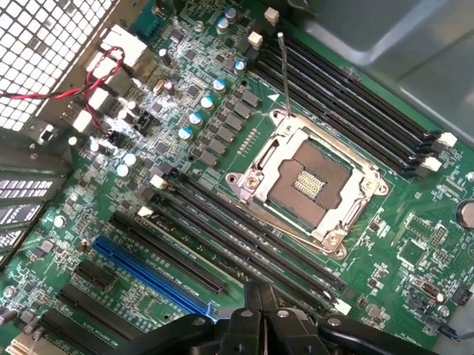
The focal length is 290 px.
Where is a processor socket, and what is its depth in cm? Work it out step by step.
Position in the image: (307, 181)
Opposite edges: (258, 152), (357, 218)
Size in the image = √((357 - 258)² + (218 - 152)²) = 119 px
Real size ≈ 8.4 cm
Distance = focal length · real size / size in the image = 290 · 8.4 / 119 = 20.5 cm
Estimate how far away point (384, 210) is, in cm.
21.3
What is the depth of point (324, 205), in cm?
20.9
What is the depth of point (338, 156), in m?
0.209
